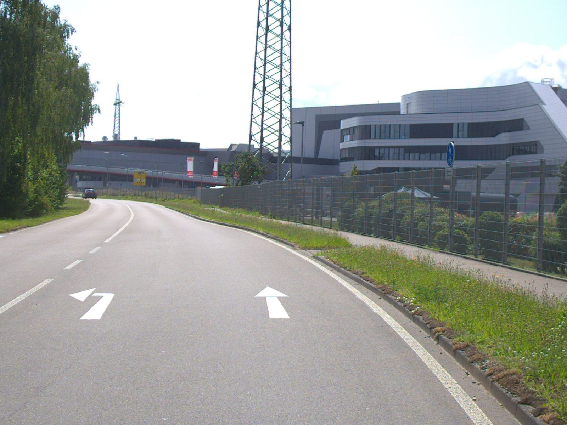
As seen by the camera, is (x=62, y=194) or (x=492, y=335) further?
(x=62, y=194)

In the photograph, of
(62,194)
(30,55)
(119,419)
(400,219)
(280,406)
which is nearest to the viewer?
(119,419)

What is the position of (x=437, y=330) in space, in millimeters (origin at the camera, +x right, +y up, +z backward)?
(1622, -1237, -12786)

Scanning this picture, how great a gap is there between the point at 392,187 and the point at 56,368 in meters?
29.7

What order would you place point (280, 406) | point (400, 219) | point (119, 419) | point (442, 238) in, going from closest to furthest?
1. point (119, 419)
2. point (280, 406)
3. point (442, 238)
4. point (400, 219)

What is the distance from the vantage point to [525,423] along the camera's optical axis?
8011 millimetres

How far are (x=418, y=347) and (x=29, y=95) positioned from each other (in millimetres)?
47433

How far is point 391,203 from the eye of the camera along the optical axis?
3964 centimetres

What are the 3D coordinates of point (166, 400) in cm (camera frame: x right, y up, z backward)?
(-85, -136, -883)

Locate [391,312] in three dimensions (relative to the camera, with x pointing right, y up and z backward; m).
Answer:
(1.35, -1.24, -15.18)

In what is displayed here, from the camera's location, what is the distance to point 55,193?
66.3m

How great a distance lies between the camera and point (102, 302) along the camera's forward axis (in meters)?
16.7

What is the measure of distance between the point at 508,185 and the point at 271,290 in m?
8.71

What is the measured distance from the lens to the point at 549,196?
22379mm

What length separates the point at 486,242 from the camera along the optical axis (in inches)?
1071

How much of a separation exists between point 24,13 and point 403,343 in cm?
4890

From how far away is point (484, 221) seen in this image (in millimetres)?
27439

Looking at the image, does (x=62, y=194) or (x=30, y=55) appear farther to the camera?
(x=62, y=194)

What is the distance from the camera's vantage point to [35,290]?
60.3ft

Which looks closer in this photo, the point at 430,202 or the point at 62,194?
the point at 430,202

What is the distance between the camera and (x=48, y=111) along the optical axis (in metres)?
58.4

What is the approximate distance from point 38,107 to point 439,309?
45271 mm

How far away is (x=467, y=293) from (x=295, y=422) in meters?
7.57
